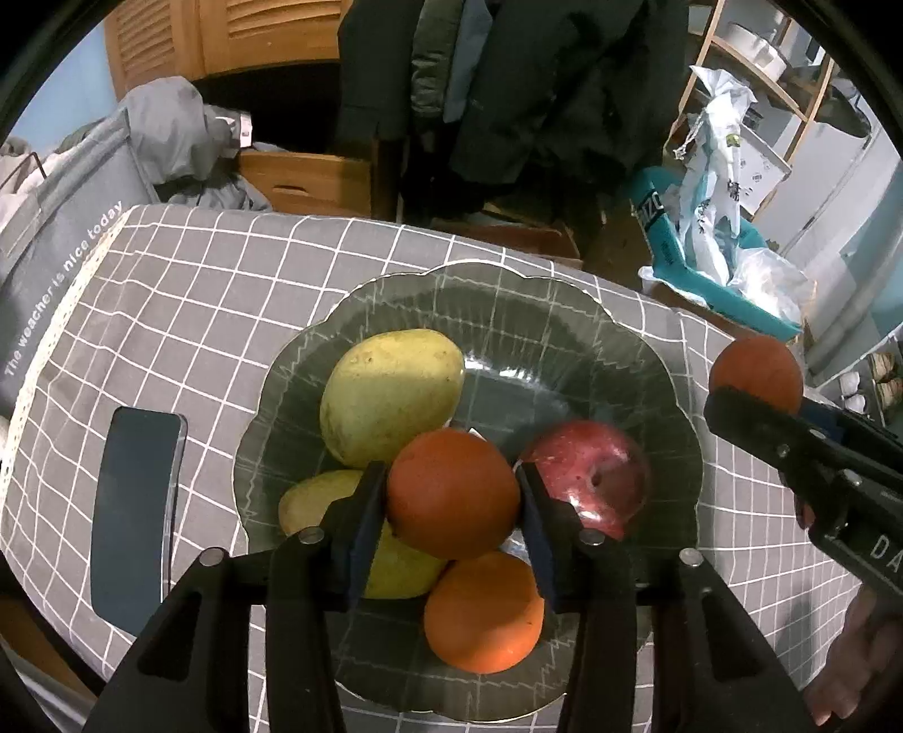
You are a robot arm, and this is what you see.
Query: Do you think the orange located at column 452, row 494 is narrow enough for the gripper fingers if they open to 6 cm?
Result: yes
Query: The red apple doesn't move, so does the orange located at column 452, row 494 have to travel farther from the camera or closer to the camera to get to it?
Result: farther
Query: With the red apple as the goal, is the required motion of the orange located at column 452, row 494 to the left or to the right in the image?
Result: right
